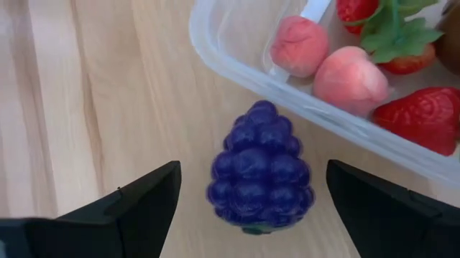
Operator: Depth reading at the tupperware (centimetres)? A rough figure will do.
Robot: 15
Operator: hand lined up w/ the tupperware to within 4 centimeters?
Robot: No
